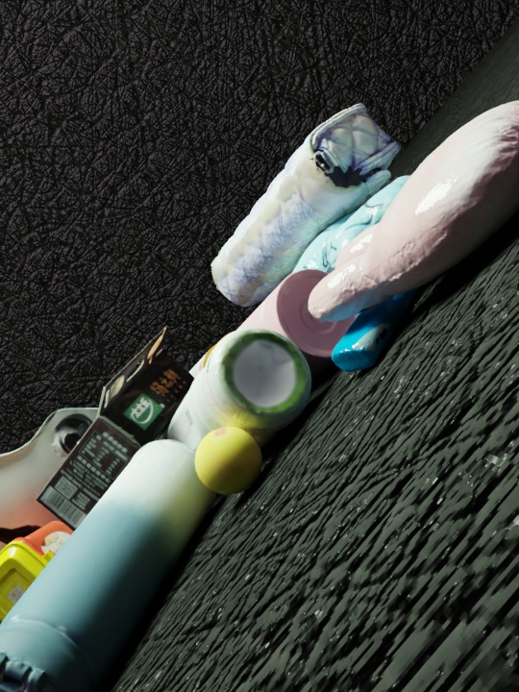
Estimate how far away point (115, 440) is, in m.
0.648
